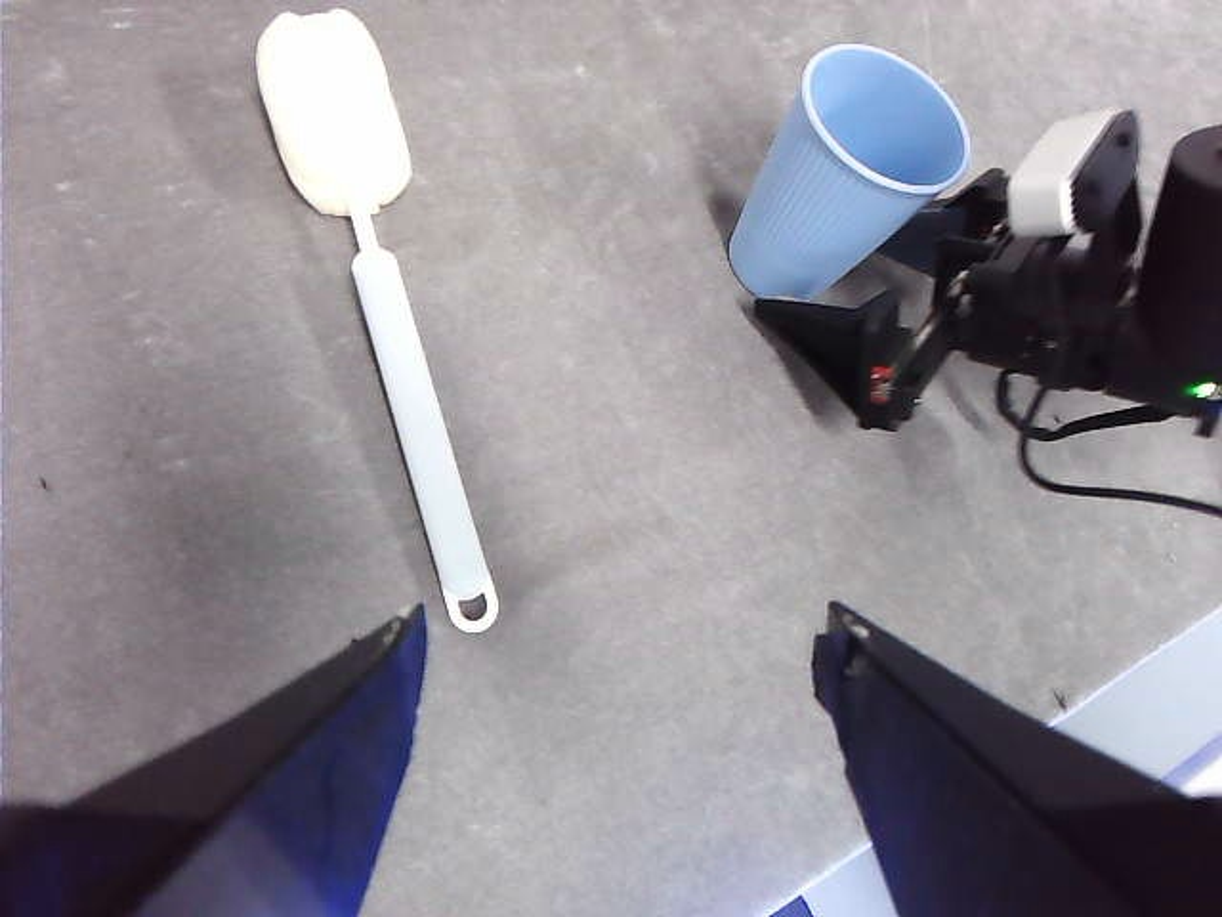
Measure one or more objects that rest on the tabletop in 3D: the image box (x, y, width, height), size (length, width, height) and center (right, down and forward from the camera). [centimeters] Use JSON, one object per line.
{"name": "white spatula", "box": [256, 10, 242, 622], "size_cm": [26.6, 5.3, 5.5], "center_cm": [-8.7, -6.5, 36.3]}

